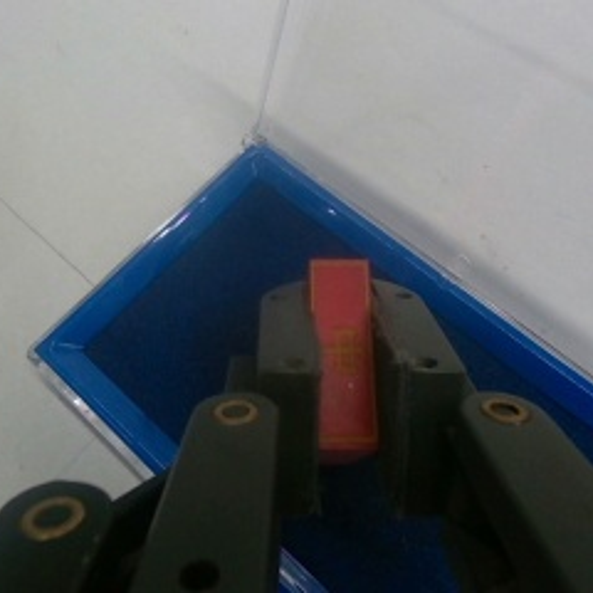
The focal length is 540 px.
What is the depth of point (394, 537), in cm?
11.7
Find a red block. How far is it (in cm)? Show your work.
Pixel: (342, 359)
Opposite edges: (339, 259), (347, 457)
Size in pixels = √((347 − 339)² + (457 − 259)²) = 198 px
Real size ≈ 3.6 cm
Depth = focal length × real size / size in pixels = 540 × 3.6 / 198 = 9.8 cm
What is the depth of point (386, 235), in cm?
14.1
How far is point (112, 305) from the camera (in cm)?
13.6
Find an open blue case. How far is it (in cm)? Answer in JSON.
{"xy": [174, 307], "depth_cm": 13.7}
